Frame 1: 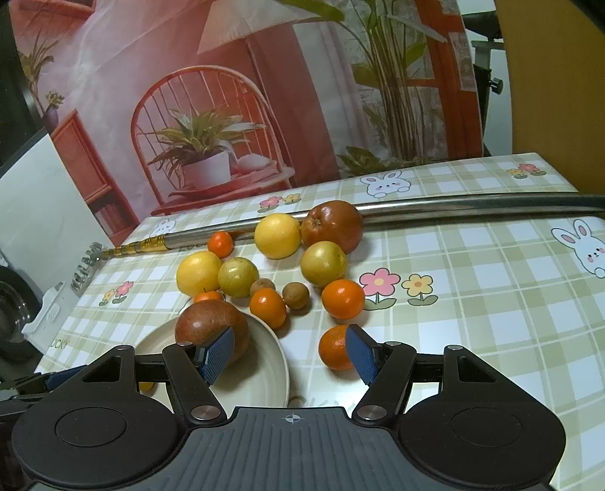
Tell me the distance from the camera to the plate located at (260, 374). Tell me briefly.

I'd estimate 9.3 inches.

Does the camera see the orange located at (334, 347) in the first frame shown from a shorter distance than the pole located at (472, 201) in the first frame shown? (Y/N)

Y

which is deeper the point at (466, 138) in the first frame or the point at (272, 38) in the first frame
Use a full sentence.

The point at (466, 138) in the first frame is more distant.

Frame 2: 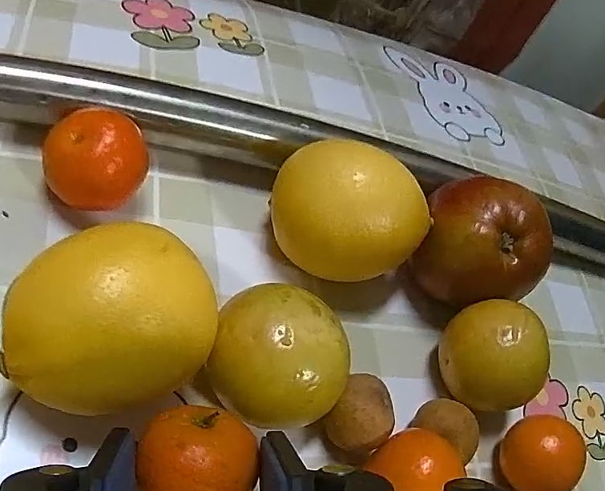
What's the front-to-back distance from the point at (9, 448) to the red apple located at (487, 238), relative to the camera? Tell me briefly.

Roughly 3.3 inches.

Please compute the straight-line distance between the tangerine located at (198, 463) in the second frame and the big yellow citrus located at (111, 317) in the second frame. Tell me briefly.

Roughly 1.8 inches.

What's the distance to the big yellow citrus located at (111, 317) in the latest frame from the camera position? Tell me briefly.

It's roughly 5.9 inches from the lens.

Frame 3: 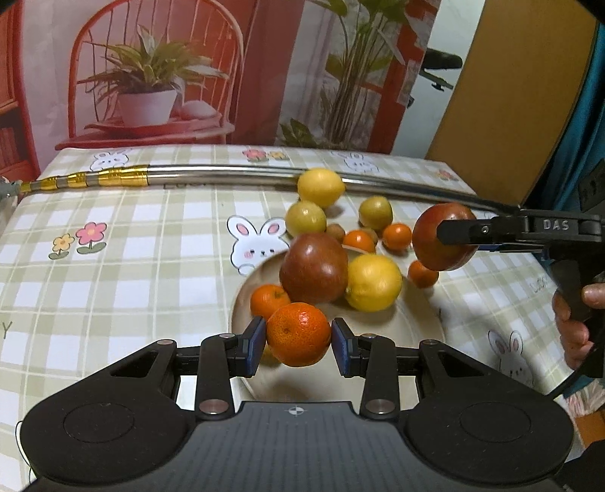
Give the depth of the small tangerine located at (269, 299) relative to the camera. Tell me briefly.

Its depth is about 8.9 inches.

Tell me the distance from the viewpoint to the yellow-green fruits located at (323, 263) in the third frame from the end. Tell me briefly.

10.9 inches from the camera.

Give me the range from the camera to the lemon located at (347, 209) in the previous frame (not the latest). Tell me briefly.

About 8.9 inches from the camera.

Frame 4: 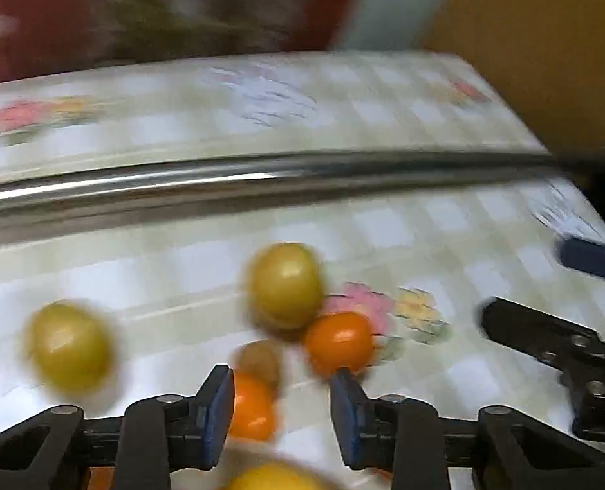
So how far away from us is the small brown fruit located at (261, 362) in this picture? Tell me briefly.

Estimated at 8.6 inches.

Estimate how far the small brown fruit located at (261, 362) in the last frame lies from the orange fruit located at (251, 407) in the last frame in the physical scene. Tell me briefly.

Around 1.1 inches.

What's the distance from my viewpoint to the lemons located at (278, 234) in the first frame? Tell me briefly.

That's 13.3 inches.

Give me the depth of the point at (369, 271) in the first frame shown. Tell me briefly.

Somewhere near 12.0 inches.

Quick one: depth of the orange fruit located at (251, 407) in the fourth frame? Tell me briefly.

Roughly 7.7 inches.

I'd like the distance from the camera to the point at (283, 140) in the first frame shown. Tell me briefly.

Somewhere near 26.5 inches.

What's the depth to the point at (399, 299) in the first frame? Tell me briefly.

Looks like 10.3 inches.

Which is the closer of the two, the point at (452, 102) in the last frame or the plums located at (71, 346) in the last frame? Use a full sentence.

The plums located at (71, 346) in the last frame is closer to the camera.

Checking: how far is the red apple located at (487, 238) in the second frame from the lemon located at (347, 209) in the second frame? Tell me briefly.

Just about 2.4 inches.

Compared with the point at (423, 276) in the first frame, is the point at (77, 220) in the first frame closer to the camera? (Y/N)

N

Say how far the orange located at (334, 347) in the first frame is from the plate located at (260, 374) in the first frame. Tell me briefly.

About 2.8 inches apart.

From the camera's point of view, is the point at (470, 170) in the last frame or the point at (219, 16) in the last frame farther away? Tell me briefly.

the point at (219, 16) in the last frame

